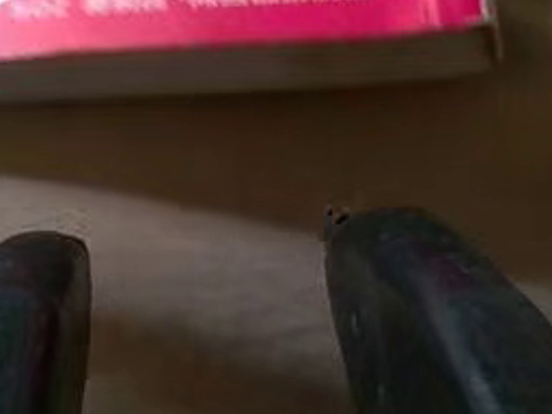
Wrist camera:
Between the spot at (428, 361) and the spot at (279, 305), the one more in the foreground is the spot at (428, 361).
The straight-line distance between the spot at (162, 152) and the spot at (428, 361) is 57 millimeters.
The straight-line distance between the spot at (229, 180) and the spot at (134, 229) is 14 millimeters.
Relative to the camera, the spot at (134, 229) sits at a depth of 115 millimeters.
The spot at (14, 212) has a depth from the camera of 119 millimeters.
